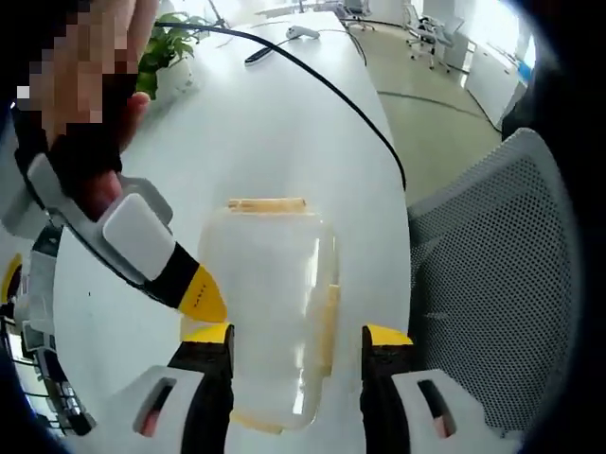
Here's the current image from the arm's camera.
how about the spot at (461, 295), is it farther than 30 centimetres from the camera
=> nope
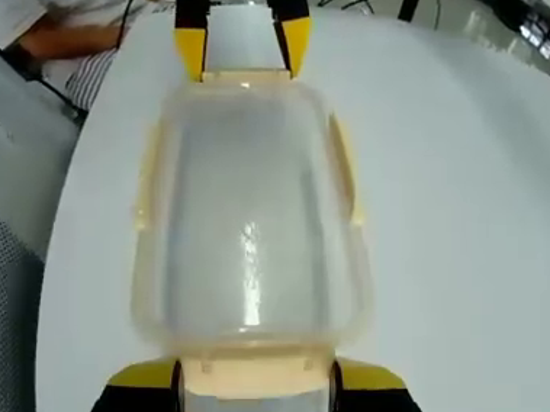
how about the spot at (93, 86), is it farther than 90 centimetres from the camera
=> nope
